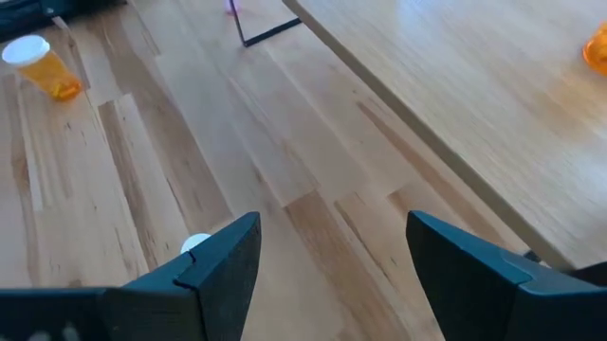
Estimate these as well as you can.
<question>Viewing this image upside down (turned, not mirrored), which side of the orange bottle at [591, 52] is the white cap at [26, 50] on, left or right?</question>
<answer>right</answer>
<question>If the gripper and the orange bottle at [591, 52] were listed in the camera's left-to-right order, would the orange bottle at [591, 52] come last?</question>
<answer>yes</answer>
